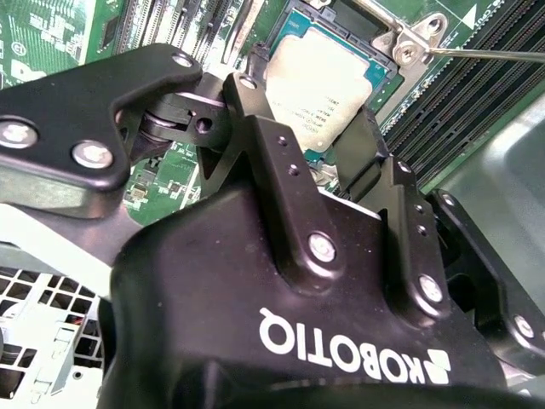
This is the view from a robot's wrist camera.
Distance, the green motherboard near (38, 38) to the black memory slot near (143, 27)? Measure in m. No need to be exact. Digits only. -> 0.04
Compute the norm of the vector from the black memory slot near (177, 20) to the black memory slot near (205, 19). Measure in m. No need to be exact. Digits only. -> 0.01
